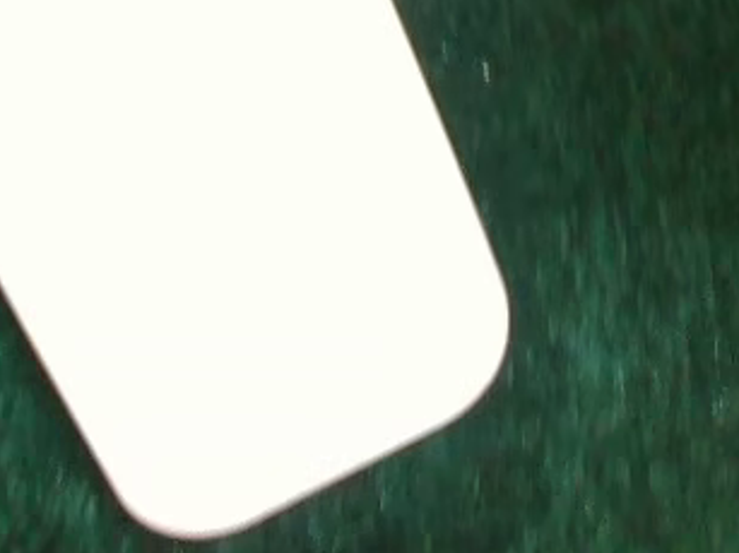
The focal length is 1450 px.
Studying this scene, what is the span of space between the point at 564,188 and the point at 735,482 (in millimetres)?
66

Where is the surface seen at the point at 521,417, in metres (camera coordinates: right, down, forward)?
(0.025, 0.024, 0.251)

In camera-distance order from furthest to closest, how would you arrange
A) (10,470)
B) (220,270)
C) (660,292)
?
(660,292)
(10,470)
(220,270)

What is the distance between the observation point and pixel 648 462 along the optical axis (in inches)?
10.30

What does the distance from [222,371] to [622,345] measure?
0.269 feet

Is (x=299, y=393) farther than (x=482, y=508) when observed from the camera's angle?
No

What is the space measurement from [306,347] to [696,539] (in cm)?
10.2

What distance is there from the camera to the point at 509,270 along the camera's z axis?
24.2 centimetres

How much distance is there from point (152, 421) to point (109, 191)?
0.035 meters

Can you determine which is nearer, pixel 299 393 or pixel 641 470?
pixel 299 393

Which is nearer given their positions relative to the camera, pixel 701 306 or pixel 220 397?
pixel 220 397

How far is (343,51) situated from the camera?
0.187 m

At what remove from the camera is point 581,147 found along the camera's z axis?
23.8 centimetres

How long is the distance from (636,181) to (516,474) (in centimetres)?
5.4

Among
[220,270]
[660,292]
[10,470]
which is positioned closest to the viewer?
[220,270]

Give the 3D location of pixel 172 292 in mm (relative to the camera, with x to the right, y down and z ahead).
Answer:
(-26, 2, 193)

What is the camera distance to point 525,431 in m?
0.252

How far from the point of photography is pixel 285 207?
19.3 cm

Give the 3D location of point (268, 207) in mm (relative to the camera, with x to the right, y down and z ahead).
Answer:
(-13, -9, 192)

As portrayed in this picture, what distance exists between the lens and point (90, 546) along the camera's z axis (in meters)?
0.235

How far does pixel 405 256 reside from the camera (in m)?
0.201

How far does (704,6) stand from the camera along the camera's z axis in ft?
0.776

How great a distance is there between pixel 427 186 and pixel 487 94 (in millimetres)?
37
